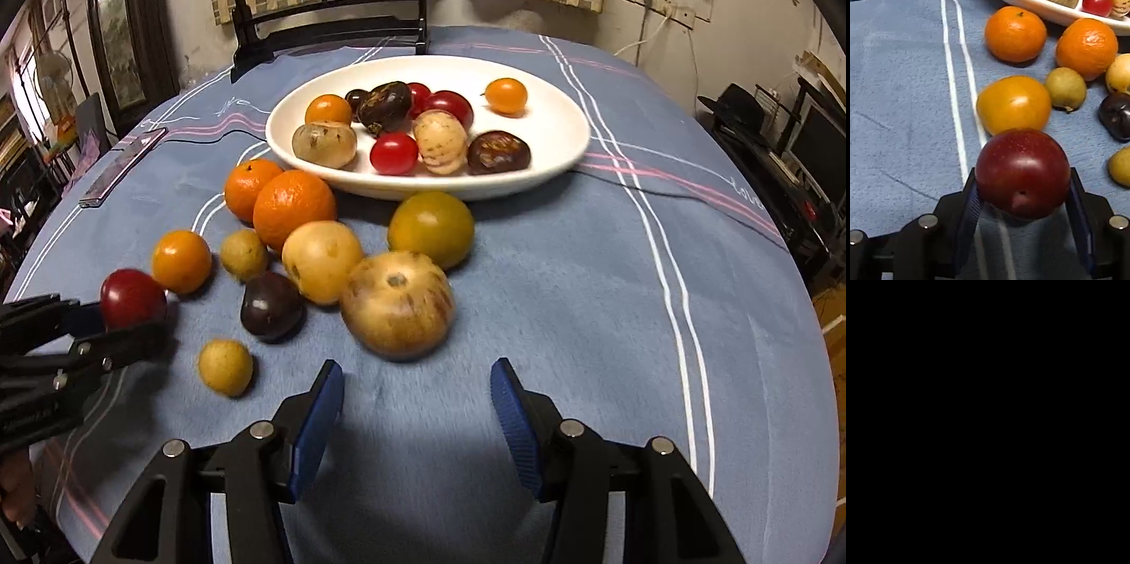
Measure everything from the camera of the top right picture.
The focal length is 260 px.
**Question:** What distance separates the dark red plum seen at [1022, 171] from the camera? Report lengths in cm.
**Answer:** 9.4

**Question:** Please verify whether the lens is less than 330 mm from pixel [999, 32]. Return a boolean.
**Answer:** true

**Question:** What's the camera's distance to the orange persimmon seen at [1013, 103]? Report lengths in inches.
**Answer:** 5.0

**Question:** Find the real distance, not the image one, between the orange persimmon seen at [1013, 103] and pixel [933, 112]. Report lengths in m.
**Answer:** 0.054

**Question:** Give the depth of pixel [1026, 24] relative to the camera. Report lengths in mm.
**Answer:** 156

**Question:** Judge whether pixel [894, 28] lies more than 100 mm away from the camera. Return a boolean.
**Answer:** true

